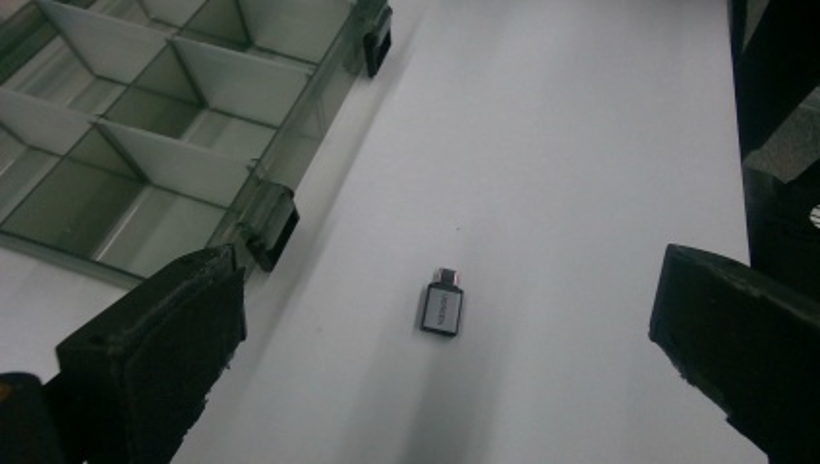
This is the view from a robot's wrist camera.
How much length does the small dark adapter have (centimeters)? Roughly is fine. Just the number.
3
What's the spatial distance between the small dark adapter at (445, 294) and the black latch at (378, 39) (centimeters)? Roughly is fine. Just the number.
13
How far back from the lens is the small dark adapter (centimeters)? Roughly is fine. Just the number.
17
